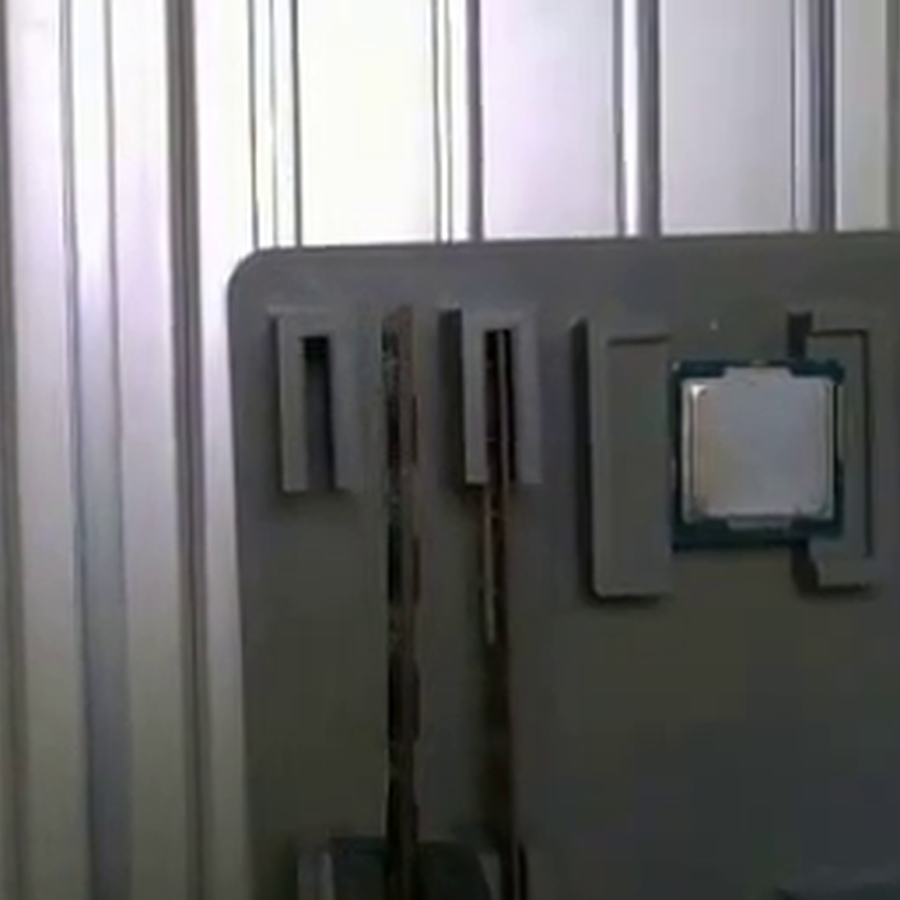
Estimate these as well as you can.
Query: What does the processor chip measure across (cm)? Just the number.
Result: 3.4
